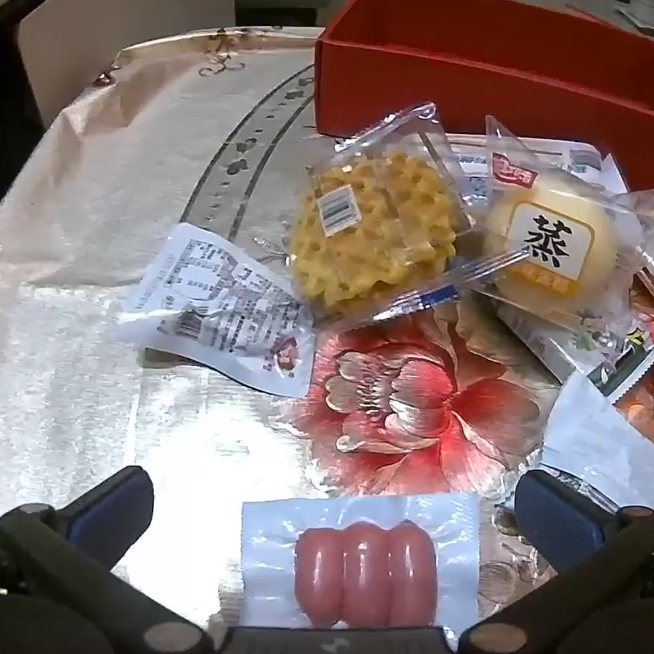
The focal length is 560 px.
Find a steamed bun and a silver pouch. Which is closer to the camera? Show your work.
Steamed bun: pixel (549, 241), depth ≈ 21.2 cm
Silver pouch: pixel (219, 312), depth ≈ 24.1 cm
Depths: 21.2 < 24.1
Closer: steamed bun
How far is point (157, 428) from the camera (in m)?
0.233
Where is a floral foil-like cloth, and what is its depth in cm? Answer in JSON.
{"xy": [69, 273], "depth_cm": 28.0}
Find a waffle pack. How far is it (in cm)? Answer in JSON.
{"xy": [373, 233], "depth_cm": 23.1}
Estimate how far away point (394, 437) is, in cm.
23.4
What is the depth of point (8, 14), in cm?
26.6
